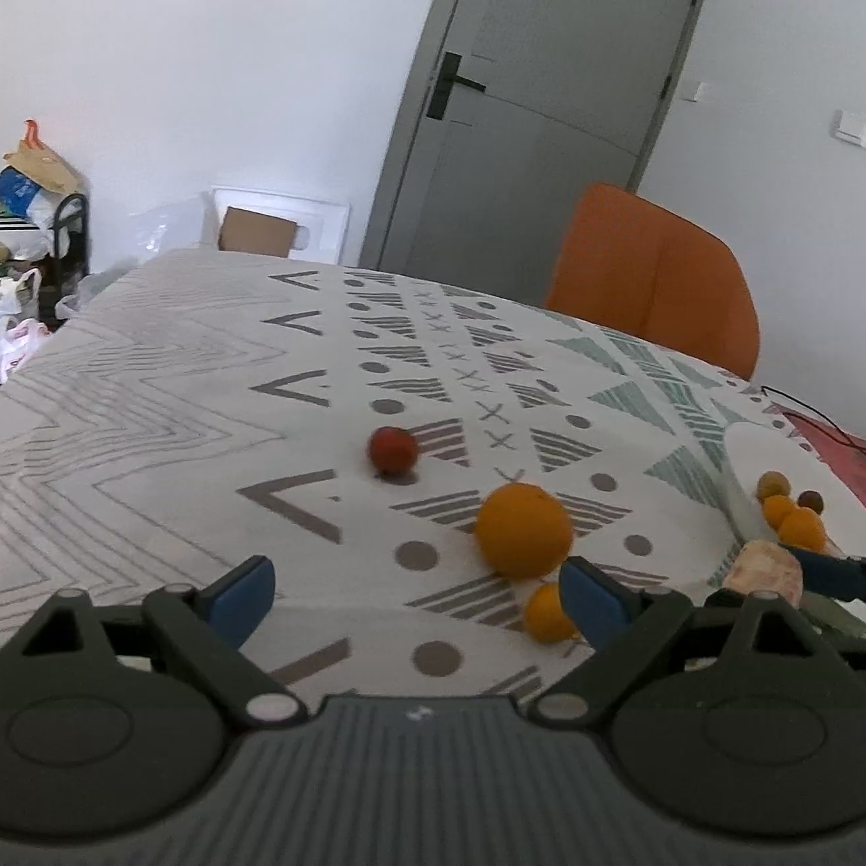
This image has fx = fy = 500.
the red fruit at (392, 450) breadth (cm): 2.4
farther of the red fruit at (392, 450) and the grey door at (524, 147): grey door
